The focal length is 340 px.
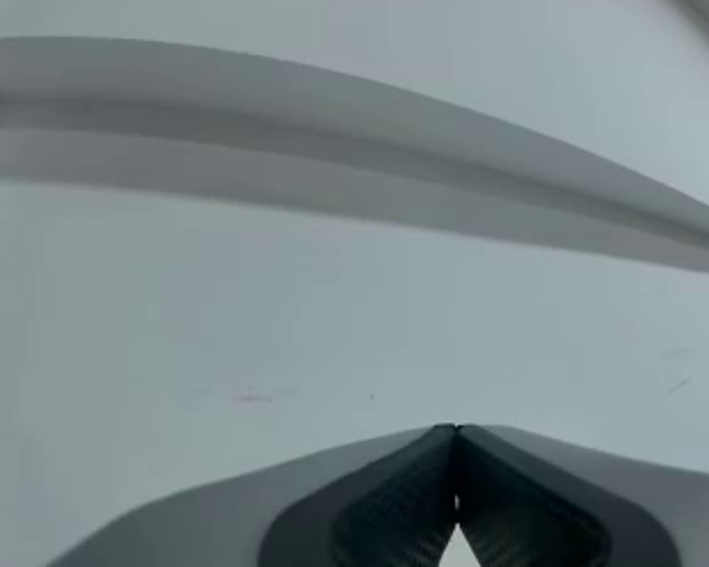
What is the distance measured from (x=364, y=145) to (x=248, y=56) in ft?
0.856

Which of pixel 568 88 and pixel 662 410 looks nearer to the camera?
pixel 568 88

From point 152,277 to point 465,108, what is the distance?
0.541 meters

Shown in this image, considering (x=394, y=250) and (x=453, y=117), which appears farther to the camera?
(x=394, y=250)

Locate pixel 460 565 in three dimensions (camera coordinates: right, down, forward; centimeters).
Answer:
(14.1, 46.2, 45.9)

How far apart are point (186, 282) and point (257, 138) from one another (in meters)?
0.260

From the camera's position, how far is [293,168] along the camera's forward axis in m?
0.582

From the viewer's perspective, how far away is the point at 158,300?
0.512m

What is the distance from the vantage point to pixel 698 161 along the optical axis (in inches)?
26.30

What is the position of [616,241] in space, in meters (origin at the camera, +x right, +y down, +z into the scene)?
(0.677, -0.107, 0.727)

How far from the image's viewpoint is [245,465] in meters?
0.498

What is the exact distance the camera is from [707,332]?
778 millimetres

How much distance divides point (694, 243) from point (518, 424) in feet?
3.266

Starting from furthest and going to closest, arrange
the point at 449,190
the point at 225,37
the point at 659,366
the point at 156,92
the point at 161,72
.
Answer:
the point at 659,366 → the point at 449,190 → the point at 156,92 → the point at 161,72 → the point at 225,37

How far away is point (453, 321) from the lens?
59.7 centimetres

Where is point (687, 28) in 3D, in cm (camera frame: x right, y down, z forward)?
(158.3, -132.4, 93.7)

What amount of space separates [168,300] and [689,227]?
57.90 inches

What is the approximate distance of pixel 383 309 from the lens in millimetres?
576

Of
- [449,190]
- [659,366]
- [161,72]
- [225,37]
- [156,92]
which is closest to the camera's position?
[225,37]

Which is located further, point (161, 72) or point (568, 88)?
point (568, 88)

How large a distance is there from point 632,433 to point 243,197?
1.002 meters

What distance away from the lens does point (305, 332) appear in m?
0.547

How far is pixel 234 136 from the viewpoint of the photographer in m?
0.568
